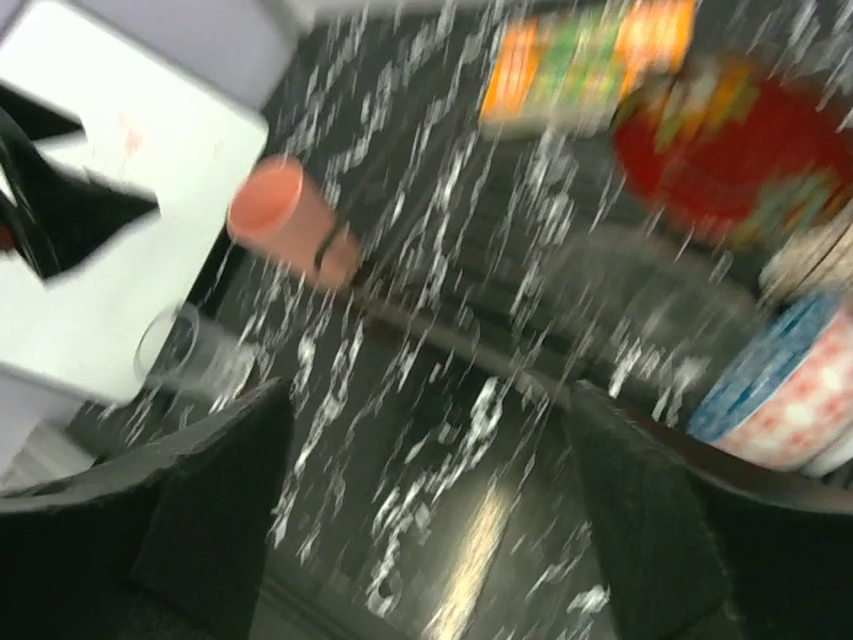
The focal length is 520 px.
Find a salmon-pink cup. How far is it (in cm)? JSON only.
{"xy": [285, 223], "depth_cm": 46.7}
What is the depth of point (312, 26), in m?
0.846
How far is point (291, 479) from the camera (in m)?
0.105
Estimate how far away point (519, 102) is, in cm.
54.7
